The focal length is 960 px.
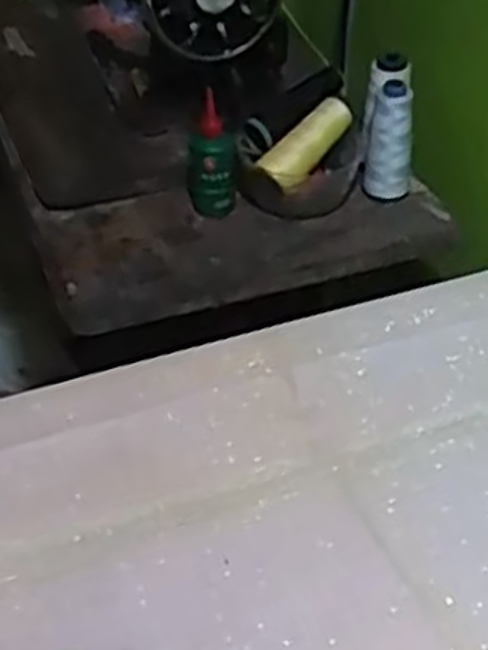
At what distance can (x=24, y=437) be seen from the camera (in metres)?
0.71

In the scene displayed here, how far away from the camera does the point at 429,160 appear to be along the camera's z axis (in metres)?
0.95

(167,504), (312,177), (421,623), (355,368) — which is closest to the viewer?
(421,623)

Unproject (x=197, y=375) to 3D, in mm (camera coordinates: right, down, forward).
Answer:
(-36, 41, 753)

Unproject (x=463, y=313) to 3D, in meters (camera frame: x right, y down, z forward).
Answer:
(0.184, -0.009, 0.797)

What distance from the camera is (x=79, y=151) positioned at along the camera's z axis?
1.09 metres

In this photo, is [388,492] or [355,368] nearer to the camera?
[388,492]

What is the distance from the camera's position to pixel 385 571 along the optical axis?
62.2cm

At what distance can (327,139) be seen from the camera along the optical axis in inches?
36.10

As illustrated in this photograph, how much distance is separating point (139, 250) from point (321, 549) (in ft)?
1.19

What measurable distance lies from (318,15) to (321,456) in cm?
56.1

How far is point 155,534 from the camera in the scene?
25.62 inches

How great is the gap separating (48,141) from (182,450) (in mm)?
543

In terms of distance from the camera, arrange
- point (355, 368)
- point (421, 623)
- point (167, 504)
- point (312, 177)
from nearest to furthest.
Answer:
point (421, 623), point (167, 504), point (355, 368), point (312, 177)

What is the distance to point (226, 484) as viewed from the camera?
679 mm

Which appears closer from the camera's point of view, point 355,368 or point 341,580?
point 341,580

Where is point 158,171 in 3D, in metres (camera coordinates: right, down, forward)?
(-0.085, -0.153, 0.988)

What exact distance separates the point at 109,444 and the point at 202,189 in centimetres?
29.7

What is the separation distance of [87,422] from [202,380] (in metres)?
0.09

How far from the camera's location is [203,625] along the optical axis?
1.953 feet

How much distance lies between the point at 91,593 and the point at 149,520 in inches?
2.67

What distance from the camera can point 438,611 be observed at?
0.59 meters

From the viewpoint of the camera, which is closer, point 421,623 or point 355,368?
point 421,623
